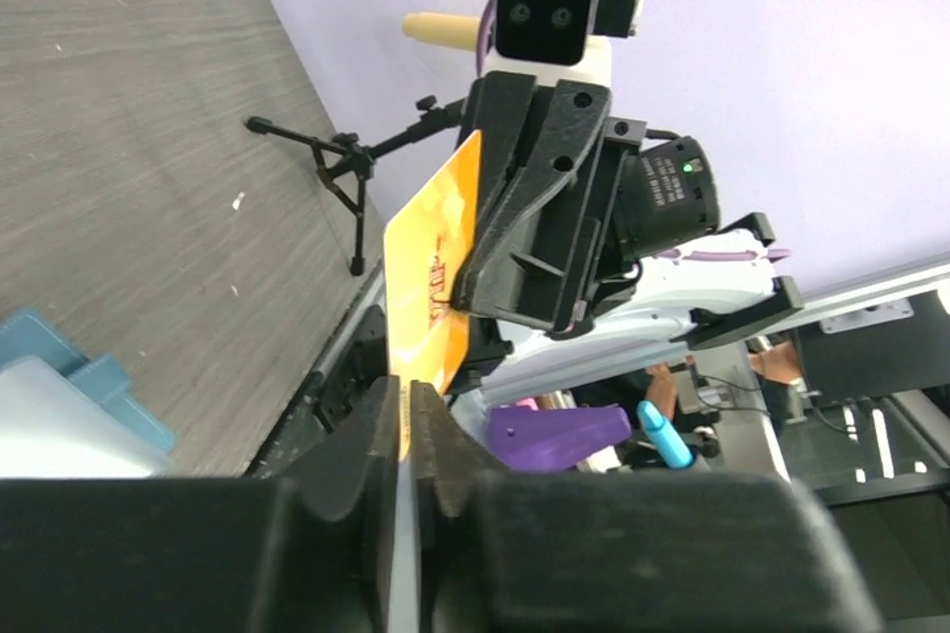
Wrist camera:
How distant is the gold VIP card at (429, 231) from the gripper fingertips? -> It's 4.1cm.
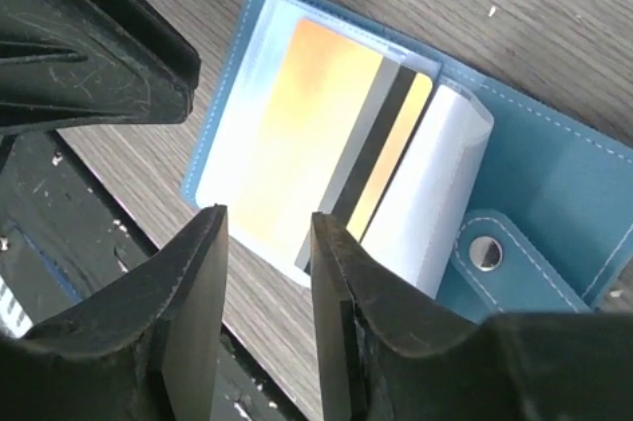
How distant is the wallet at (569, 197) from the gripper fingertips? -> It's 8.5cm.
